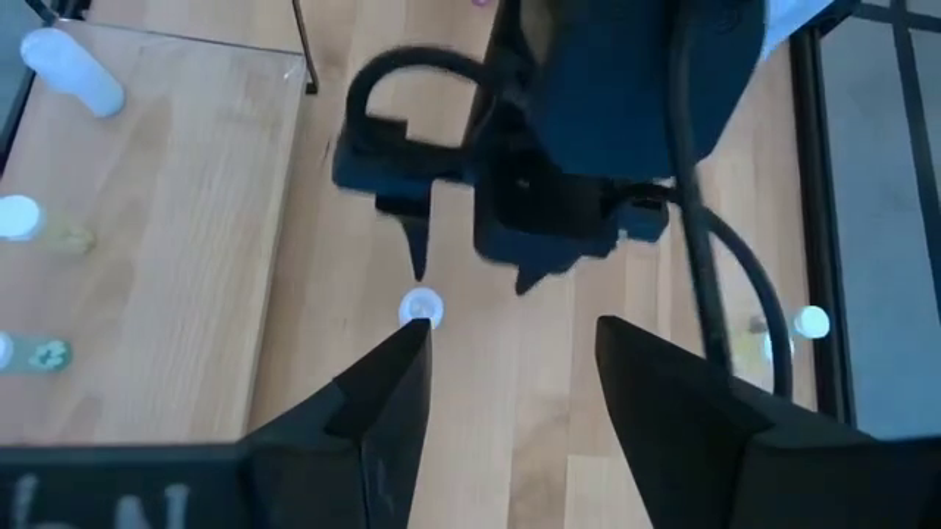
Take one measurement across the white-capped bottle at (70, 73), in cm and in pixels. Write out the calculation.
Actual size: about 3.4 cm
Endpoints: (56, 90), (89, 54)
Size in the image = sqrt((89 - 56)^2 + (90 - 54)^2) = 49 px
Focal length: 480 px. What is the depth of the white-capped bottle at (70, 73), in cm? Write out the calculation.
Depth = focal length * actual size / size in the image = 480 * 3.4 / 49 = 33.3 cm
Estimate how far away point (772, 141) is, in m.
0.51
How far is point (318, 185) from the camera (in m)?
0.42
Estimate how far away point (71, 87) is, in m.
0.33
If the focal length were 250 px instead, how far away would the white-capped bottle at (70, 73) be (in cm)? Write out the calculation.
Depth = focal length * actual size / size in the image = 250 * 3.4 / 49 = 17.3 cm
